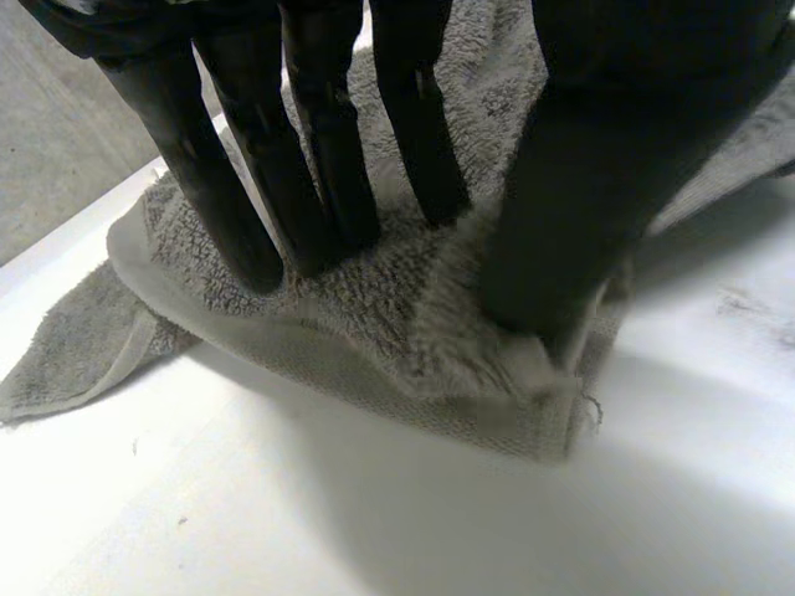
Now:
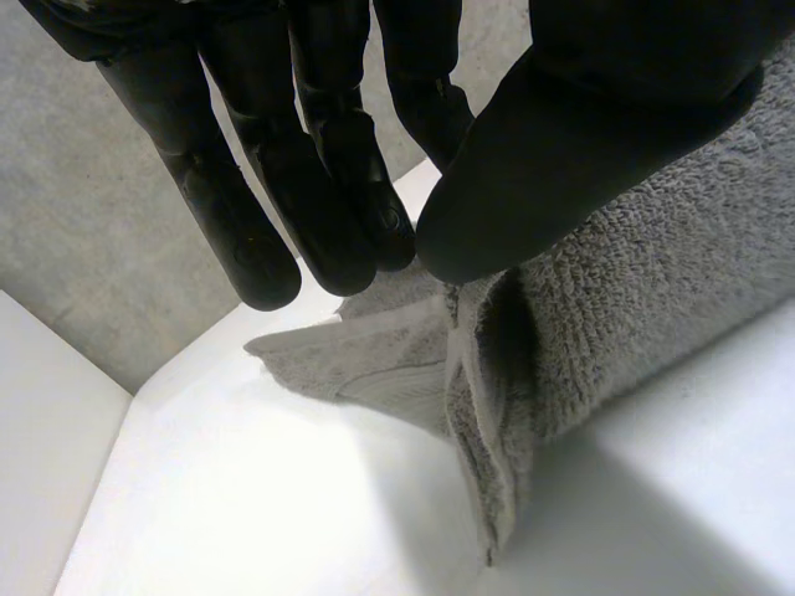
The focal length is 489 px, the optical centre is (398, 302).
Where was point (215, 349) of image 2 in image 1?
out of view
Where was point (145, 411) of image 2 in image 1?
out of view
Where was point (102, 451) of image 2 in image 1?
out of view
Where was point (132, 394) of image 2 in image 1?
out of view
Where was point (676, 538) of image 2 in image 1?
out of view
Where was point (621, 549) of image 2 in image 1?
out of view
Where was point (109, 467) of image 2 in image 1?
out of view
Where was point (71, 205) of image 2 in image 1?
out of view
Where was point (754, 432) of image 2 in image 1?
[227, 579]
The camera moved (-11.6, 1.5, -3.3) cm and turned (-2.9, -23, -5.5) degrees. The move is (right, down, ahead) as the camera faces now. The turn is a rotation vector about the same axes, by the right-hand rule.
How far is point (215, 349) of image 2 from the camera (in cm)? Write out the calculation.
In image 1: out of view, so can't triangulate
Depth ≈ 59.4 cm
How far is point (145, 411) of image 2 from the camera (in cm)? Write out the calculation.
In image 1: out of view, so can't triangulate
Depth ≈ 58.3 cm
